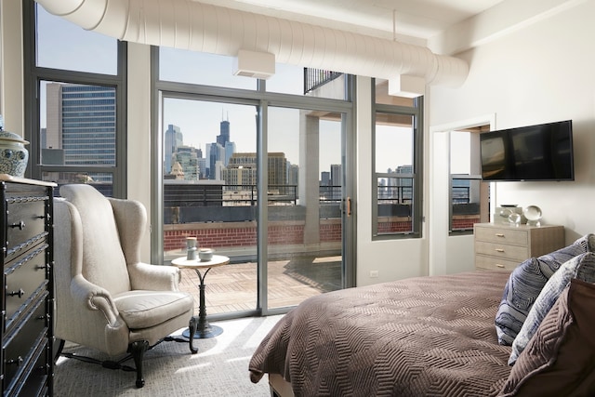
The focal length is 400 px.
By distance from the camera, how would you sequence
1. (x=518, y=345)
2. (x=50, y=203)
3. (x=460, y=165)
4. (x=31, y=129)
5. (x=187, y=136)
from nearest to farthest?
1. (x=518, y=345)
2. (x=50, y=203)
3. (x=31, y=129)
4. (x=187, y=136)
5. (x=460, y=165)

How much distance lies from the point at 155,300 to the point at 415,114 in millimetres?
3909

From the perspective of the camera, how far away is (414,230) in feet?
17.2

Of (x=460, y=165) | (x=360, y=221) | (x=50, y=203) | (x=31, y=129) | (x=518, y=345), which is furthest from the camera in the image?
(x=460, y=165)

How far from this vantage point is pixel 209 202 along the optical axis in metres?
4.14

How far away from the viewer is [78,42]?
3.58 meters

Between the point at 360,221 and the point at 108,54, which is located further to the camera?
the point at 360,221

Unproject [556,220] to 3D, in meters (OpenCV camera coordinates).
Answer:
(2.39, 0.21, 3.74)

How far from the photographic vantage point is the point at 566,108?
11.9ft

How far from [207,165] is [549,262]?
10.5 ft

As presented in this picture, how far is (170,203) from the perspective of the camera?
3.97m

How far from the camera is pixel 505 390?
3.63ft

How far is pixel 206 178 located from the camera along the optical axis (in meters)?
4.12

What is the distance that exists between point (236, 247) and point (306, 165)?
1.21 meters

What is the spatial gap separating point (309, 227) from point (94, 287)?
2464 mm

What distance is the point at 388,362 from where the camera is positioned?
4.71 feet

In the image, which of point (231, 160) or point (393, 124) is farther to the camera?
point (393, 124)

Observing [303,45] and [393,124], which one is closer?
[303,45]

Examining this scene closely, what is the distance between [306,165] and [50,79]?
2.56 m

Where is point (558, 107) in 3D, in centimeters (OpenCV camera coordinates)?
(238, -83, 369)

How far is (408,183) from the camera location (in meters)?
5.22

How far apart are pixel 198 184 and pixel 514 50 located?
11.5 feet

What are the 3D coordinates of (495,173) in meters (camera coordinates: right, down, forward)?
(2.04, -0.26, 4.19)
